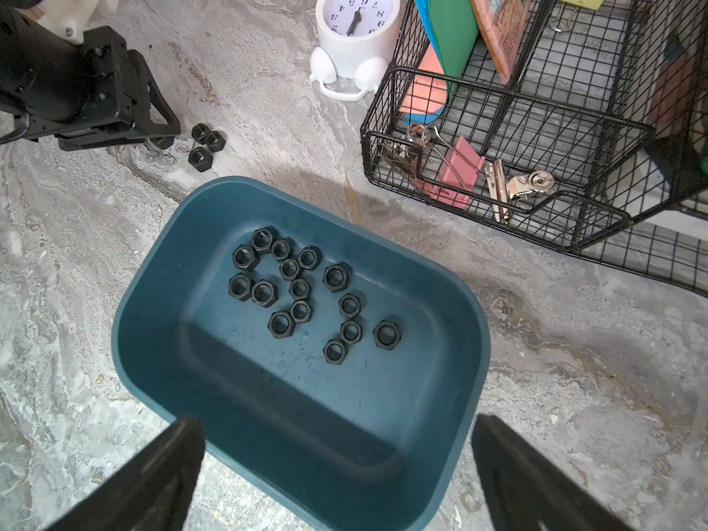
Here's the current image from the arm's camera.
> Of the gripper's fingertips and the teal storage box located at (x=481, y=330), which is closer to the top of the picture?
The teal storage box located at (x=481, y=330).
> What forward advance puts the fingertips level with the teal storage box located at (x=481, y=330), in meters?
0.086 m.
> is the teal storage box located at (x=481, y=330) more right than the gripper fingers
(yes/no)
Yes.
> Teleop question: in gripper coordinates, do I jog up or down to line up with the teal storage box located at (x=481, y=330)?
Down.
